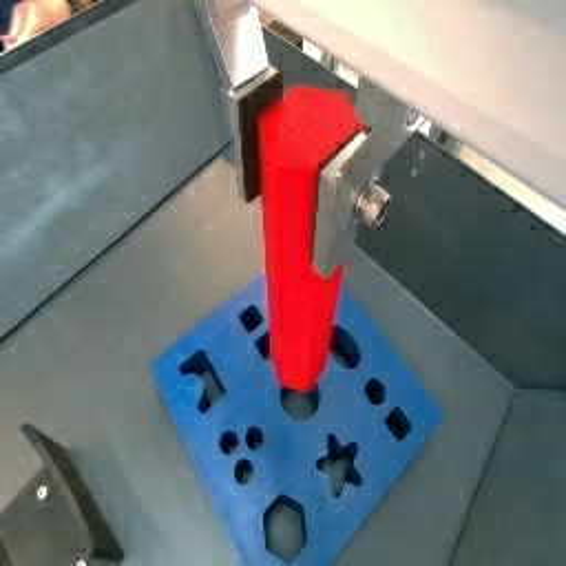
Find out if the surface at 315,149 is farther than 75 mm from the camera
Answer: Yep
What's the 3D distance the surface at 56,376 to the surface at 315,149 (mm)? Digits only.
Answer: 438
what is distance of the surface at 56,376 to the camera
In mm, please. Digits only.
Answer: 427
